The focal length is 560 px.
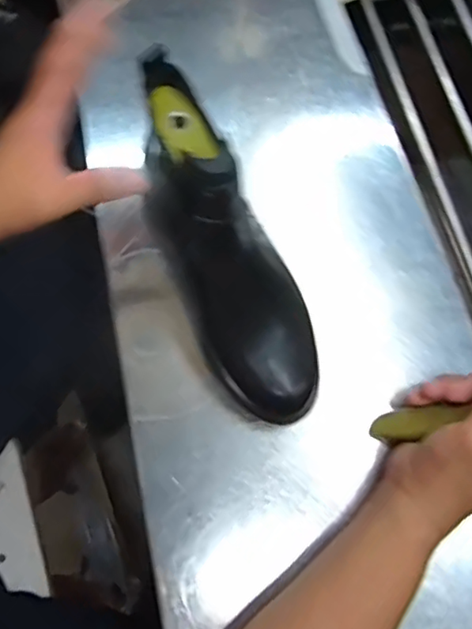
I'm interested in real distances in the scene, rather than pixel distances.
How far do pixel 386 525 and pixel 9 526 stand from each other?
38.0 cm

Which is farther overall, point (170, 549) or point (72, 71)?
point (170, 549)

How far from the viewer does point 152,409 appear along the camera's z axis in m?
0.467

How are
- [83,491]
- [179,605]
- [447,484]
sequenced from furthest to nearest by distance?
[83,491] → [179,605] → [447,484]

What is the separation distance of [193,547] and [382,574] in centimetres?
13.4

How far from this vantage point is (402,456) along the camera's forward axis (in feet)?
1.423

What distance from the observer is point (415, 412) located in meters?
0.451

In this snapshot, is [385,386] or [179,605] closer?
[179,605]

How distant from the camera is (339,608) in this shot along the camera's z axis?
0.395m

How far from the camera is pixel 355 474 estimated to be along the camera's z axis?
1.537ft

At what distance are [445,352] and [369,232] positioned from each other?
0.399 feet

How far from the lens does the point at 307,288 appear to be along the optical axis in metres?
0.512

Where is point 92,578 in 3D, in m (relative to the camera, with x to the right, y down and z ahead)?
(-0.201, 0.358, 0.848)

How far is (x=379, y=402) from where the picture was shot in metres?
0.489

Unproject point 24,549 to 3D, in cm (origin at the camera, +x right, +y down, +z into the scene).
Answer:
(-20.5, 22.1, 58.3)

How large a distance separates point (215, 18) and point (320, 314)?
34.7 centimetres

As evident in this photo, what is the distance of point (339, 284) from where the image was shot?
510 millimetres

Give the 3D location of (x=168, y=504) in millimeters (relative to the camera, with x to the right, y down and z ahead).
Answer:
(-52, 139, 452)

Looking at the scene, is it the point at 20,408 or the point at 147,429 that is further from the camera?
the point at 20,408

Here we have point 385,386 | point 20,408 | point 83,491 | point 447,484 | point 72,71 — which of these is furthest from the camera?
point 83,491

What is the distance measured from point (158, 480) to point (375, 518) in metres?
0.160

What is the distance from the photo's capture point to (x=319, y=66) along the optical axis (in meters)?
0.557

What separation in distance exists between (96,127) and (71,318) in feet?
0.630
